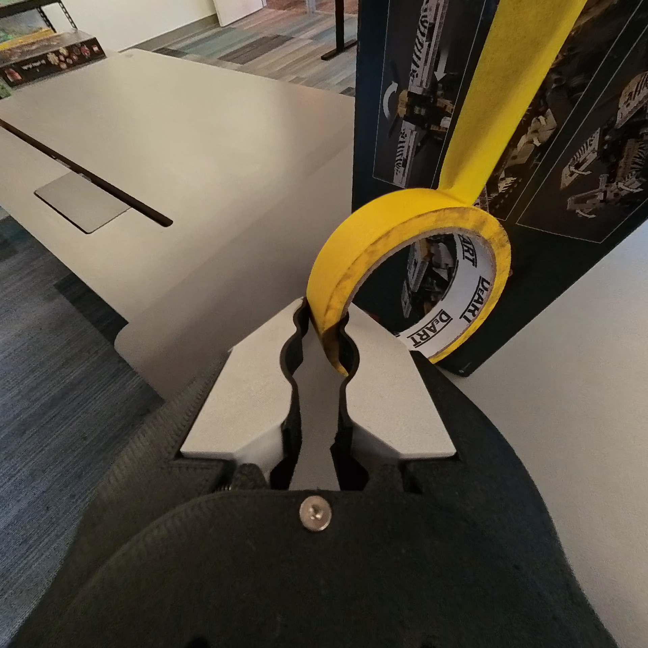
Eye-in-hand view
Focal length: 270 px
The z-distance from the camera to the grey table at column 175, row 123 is 71.8 centimetres.
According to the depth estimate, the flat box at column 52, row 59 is 106.4 centimetres from the camera.
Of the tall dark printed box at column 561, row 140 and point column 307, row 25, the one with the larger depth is point column 307, row 25.
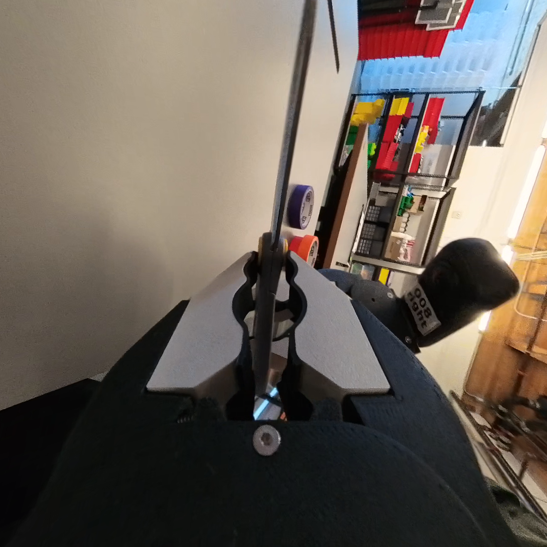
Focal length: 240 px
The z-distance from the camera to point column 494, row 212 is 382.3 centimetres.
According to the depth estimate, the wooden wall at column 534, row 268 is 352.4 centimetres from the camera.
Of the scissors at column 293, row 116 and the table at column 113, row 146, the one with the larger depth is the table.
